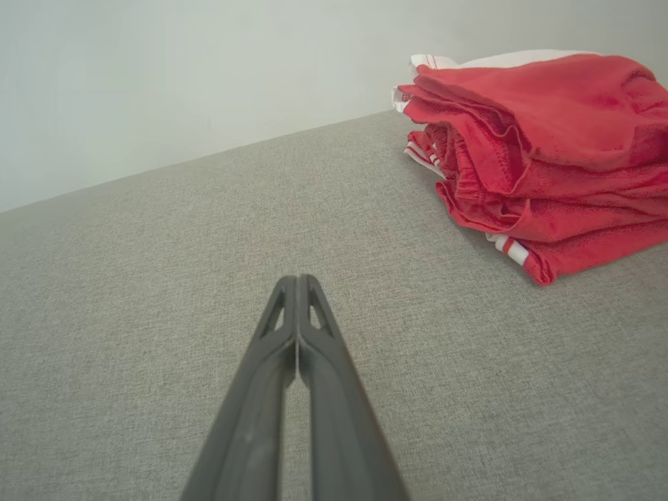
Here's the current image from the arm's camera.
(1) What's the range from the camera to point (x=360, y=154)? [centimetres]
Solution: Approx. 34.1 centimetres
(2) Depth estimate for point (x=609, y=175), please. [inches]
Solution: Approx. 7.3 inches
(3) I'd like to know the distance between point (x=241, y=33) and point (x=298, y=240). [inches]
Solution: Approx. 17.5 inches
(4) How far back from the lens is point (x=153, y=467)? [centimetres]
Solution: Approx. 15.0 centimetres
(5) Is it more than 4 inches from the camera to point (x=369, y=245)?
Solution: Yes
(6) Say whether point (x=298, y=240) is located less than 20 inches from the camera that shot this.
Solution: Yes
